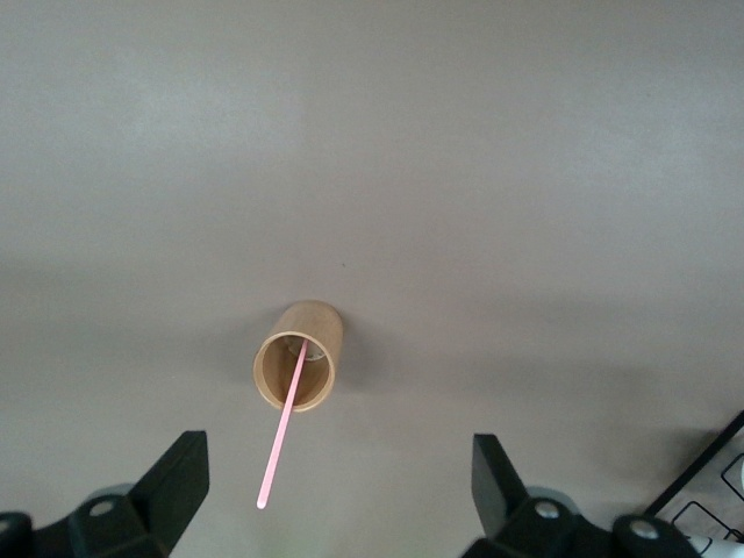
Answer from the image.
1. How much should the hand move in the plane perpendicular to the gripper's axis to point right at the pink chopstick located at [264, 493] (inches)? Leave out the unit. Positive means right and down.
-3.1, 5.4
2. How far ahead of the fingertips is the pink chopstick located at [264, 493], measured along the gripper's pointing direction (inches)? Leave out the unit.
7.5
